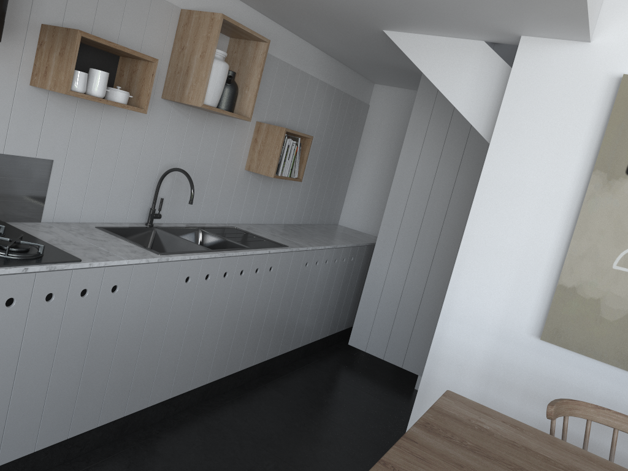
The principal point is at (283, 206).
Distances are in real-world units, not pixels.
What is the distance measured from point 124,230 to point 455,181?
2364 millimetres

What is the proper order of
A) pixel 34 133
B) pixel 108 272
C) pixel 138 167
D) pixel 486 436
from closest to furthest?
pixel 486 436 → pixel 108 272 → pixel 34 133 → pixel 138 167

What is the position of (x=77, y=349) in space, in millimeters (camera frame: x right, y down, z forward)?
(-816, 572, 2160)

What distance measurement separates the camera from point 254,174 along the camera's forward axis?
3.88 meters

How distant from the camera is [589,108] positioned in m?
2.45

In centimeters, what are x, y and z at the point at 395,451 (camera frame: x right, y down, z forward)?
(26, 56, 125)

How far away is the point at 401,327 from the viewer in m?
4.09

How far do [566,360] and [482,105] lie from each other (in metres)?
1.31

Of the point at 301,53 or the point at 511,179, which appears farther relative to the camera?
the point at 301,53

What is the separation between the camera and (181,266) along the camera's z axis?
2.57 meters

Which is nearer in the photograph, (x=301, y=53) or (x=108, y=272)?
(x=108, y=272)

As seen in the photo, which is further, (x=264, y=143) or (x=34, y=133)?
(x=264, y=143)

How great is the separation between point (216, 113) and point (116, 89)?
2.97 ft

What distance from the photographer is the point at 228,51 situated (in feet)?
10.8

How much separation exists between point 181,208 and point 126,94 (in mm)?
1013

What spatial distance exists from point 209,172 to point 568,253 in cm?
207

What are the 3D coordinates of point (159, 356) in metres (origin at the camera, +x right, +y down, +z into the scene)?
(-0.59, 0.72, 2.61)

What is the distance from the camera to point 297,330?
3847mm

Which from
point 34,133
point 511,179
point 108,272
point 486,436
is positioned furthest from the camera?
point 511,179

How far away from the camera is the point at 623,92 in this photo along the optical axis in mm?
2330

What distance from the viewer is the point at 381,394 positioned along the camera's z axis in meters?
3.79

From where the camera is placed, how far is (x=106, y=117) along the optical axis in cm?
268

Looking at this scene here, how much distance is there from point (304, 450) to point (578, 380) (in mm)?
1365
